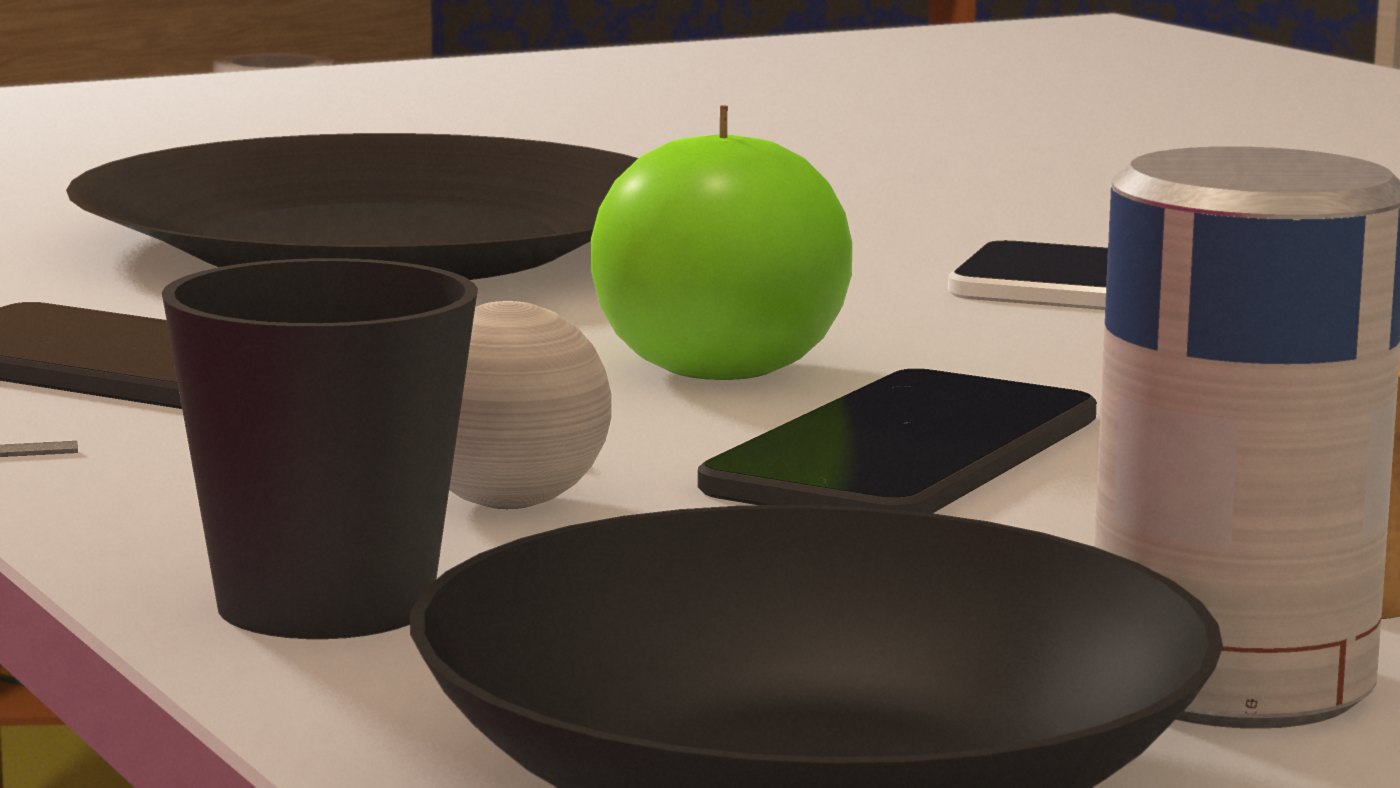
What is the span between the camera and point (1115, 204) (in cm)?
70.9

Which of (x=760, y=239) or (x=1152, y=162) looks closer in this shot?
(x=1152, y=162)

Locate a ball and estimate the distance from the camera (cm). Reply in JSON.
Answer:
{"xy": [528, 407], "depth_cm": 84.4}

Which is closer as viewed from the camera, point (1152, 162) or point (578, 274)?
point (1152, 162)

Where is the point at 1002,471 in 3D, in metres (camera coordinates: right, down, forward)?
(0.087, 0.022, 0.912)

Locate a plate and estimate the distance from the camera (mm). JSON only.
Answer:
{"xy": [362, 199], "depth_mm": 1282}

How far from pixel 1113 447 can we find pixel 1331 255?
0.223ft

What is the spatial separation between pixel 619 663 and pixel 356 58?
15.992 feet

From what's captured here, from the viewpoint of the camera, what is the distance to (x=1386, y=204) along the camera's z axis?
691 millimetres

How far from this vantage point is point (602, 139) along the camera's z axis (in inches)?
57.36

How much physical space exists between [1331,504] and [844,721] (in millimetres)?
117

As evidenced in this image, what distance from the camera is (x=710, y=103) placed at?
5.126 ft

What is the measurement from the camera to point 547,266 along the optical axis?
1.185 metres

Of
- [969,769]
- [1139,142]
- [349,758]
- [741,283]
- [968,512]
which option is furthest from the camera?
[1139,142]

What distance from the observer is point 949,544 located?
736 millimetres

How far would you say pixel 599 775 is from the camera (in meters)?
0.606

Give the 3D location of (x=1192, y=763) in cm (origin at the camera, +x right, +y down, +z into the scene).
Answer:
(10.7, 8.0, 69.2)

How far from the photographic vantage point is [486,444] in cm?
84.5

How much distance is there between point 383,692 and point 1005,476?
9.78 inches
